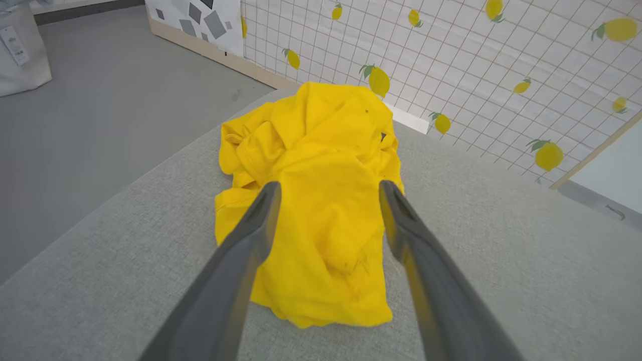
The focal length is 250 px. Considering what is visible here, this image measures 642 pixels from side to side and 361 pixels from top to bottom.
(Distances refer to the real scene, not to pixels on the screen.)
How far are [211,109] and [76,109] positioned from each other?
0.43m

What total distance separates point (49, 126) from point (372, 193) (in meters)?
1.03

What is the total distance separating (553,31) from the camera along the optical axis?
56.9cm

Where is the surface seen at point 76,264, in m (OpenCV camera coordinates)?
(-0.188, 0.074, 0.180)

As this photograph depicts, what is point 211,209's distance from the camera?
22.4 cm

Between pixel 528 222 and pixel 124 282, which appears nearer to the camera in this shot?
pixel 124 282

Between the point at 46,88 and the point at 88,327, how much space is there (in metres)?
1.14

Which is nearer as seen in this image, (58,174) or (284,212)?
(284,212)

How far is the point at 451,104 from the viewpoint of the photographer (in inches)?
30.51

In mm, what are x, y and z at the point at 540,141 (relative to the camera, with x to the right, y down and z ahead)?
(675, -88, 722)

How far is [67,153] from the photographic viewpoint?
66.9cm

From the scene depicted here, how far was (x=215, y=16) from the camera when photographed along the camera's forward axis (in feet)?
3.10

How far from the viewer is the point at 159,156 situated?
0.71 metres

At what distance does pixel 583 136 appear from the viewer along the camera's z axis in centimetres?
66.5

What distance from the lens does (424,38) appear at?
701 mm

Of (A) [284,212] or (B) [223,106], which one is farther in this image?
(B) [223,106]

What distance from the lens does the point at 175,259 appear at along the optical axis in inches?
7.47

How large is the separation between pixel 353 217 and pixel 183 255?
0.14m

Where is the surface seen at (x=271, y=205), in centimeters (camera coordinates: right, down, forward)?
(-1.8, 1.4, 9.4)

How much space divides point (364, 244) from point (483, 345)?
0.445 feet

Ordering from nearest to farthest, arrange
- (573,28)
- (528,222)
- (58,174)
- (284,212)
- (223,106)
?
(284,212) → (528,222) → (573,28) → (58,174) → (223,106)

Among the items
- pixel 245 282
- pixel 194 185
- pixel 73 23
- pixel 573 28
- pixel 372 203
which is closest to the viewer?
pixel 245 282

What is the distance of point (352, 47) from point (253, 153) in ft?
2.37
